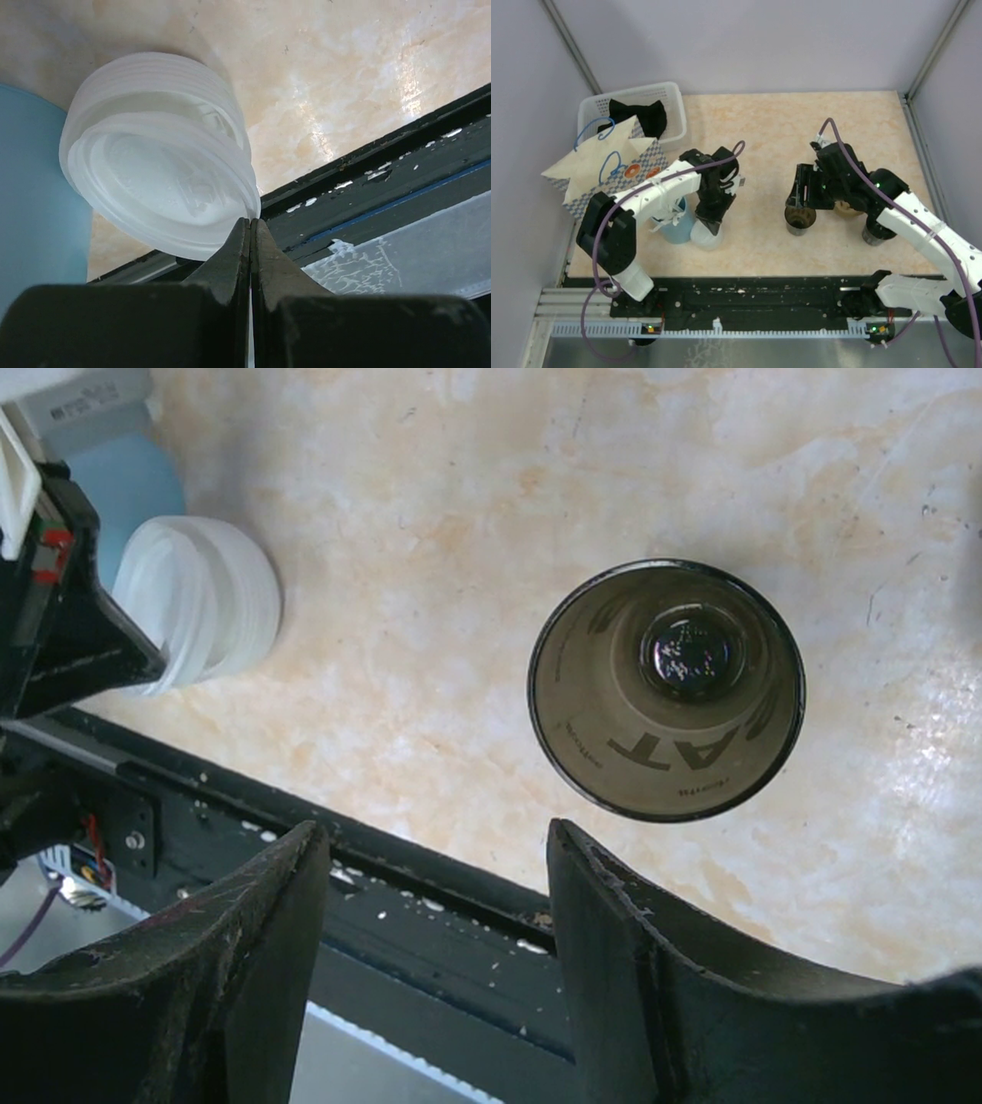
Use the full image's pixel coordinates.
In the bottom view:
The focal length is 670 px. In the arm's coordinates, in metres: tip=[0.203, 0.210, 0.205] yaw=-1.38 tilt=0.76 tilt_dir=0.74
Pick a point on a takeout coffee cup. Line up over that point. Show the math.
Takeout coffee cup: pixel (666, 688)
Spot straight below the gripper: (584, 725)
Gap right in the picture ≈ 0.021 m
Gap up in the picture ≈ 0.007 m
Picture right, in the arm's axes = (cos(yaw), sin(yaw)) = (cos(-1.38), sin(-1.38)) = (0.190, -0.982)
Picture up, in the arm's axes = (-sin(yaw), cos(yaw)) = (0.982, 0.190)
Move = gap right × picture right + gap up × picture up = 0.021 × (0.190, -0.982) + 0.007 × (0.982, 0.190) = (0.011, -0.019) m
Target = tip + move = (0.203, 0.210) + (0.011, -0.019) = (0.214, 0.191) m
Distance to move = √(0.011² + (-0.019)²) = 0.022 m
Lined up before moving (within 0.02 m)? 0.022 ≥ 0.02, so no
